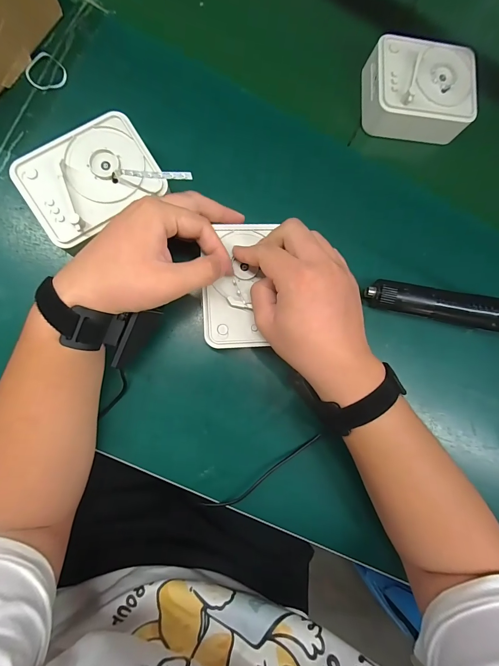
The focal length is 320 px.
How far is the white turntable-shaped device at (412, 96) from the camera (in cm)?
39.2
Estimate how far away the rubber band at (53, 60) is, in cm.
34.6
